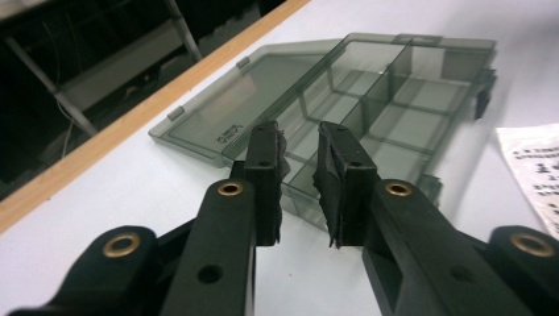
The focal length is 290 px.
distance camera the spot at pixel (34, 131)
Give it in centimeters. Round it. 158
Calculate the distance from the spot at pixel (353, 13) to the spot at pixel (343, 54). Give it in centimeters. Round it. 18
Range to the spot at pixel (340, 161) in centimeters? Round it. 9
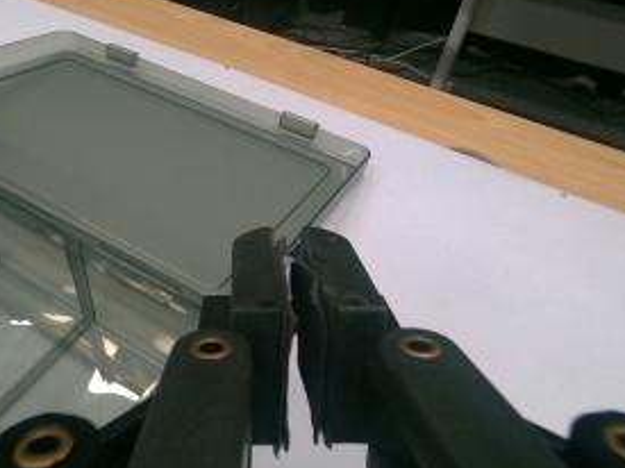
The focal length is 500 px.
distance camera the spot at pixel (444, 366)
Give it in centimeters. Round it. 7
Calculate the distance from the spot at pixel (278, 98) to the spot at pixel (367, 410). Give it in centimeters. Round it. 24
Range to the spot at pixel (257, 26) in centimeters? Round it. 153
